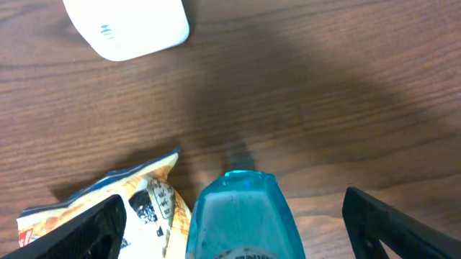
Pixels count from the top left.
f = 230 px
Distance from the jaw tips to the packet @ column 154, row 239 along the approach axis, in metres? 0.027 metres.
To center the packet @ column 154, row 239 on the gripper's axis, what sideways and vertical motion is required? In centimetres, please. Left: 4.5 centimetres and down: 4.8 centimetres.
